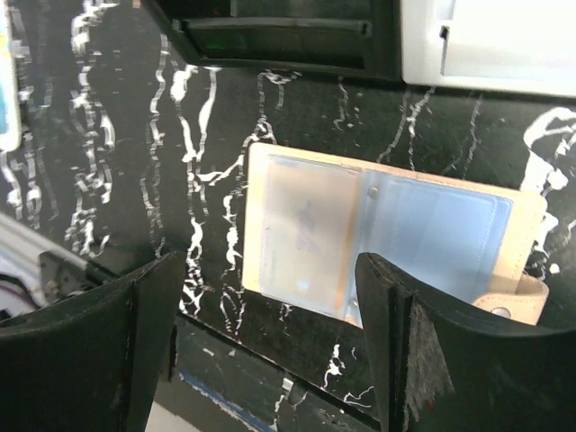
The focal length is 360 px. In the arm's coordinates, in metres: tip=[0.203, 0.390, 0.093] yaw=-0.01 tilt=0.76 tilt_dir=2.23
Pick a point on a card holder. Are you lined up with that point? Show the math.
Card holder: pixel (320, 209)
Spot straight below the gripper: (330, 218)
Gap right in the picture ~ -0.006 m
Gap up in the picture ~ 0.005 m
Picture right, in the arm's axes = (cos(yaw), sin(yaw)) = (cos(-0.01), sin(-0.01)) = (1.000, -0.010)
Picture up, in the arm's axes = (-sin(yaw), cos(yaw)) = (0.010, 1.000)
Move = gap right * picture right + gap up * picture up = -0.006 * (1.000, -0.010) + 0.005 * (0.010, 1.000) = (-0.006, 0.005) m
Goal = tip + move = (0.203, 0.390) + (-0.006, 0.005) = (0.197, 0.395) m
Length of the move = sqrt((-0.006)**2 + 0.005**2) = 0.008 m
Lined up (within 0.02 m)? 0.008 < 0.02, so yes
